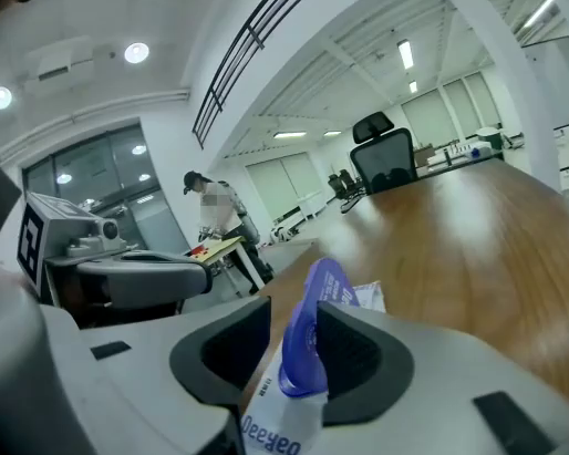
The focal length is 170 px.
From the camera's point of view, how much farther is pixel 335,164 than pixel 239,166?
[a] 2.5 meters
[b] 1.2 meters
b

For this image, is pixel 188,165 less than 7 meters away from the camera?
[a] No
[b] Yes
b

What depth would a depth sensor at the camera report for pixel 405,84?
[a] 5.2 meters
[b] 16.2 meters
[c] 9.2 meters
[d] 2.9 meters
d

What's the straight distance from pixel 188,165 over to pixel 335,164?
[a] 21.8 meters
[b] 5.1 meters
[c] 10.6 meters
[d] 44.7 meters
b

how far away is pixel 171,134 from the camera in this shot
[a] 1.0 meters
[b] 1.9 meters
[c] 3.7 meters
c

what is distance of pixel 182,111 to the camera
[a] 6.1 meters
[b] 3.8 meters
b

Give me the depth of pixel 169,138.
[a] 6.7 meters
[b] 22.3 meters
[c] 12.2 meters
[d] 3.6 meters
d

